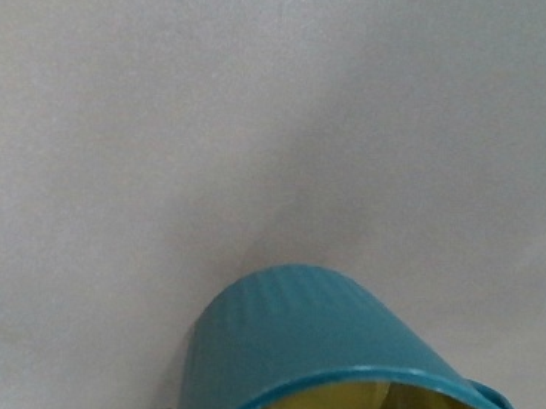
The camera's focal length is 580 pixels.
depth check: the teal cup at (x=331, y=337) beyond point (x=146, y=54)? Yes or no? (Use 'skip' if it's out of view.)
No.

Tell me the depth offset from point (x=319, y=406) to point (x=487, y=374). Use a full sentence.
From the camera, point (x=487, y=374) is more distant than point (x=319, y=406) by 47 millimeters.

